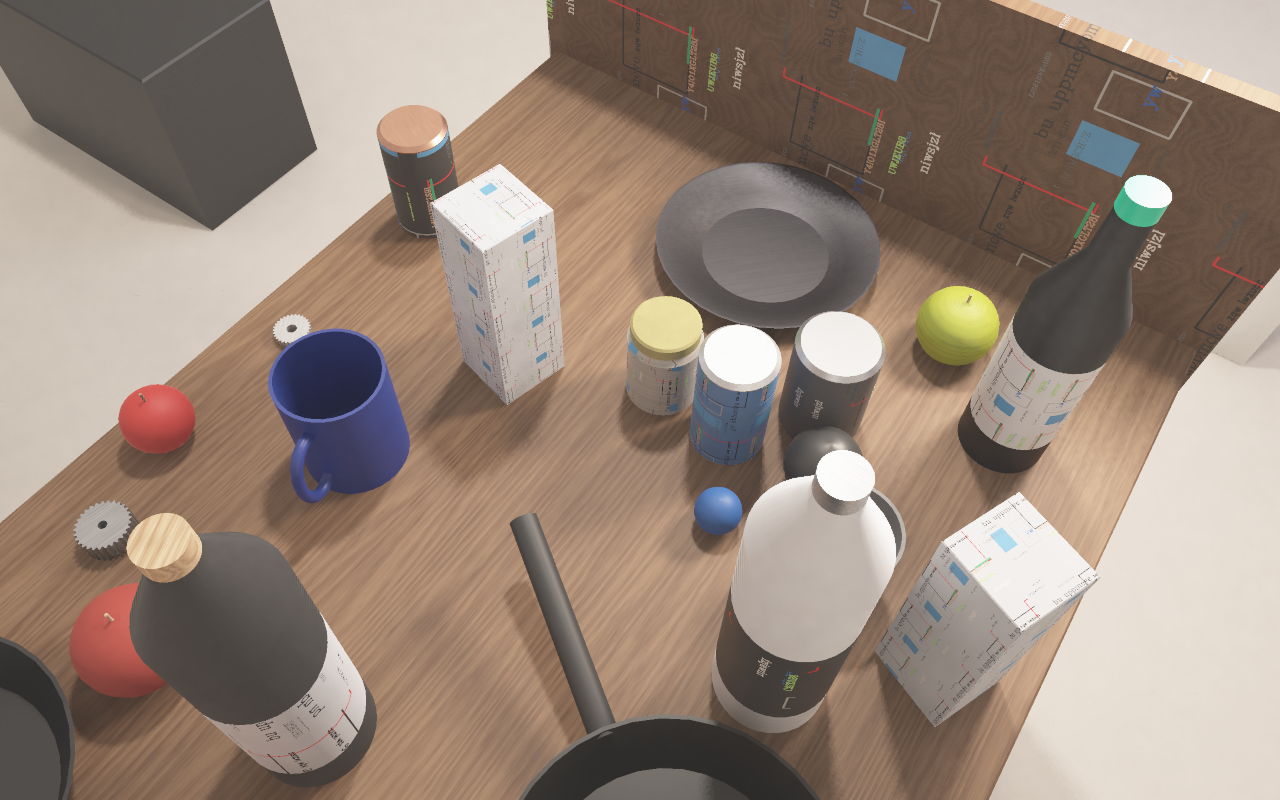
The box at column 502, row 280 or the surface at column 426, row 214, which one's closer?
box at column 502, row 280

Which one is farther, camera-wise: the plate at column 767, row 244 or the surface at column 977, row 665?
plate at column 767, row 244

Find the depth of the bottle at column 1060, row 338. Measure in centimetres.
72.8

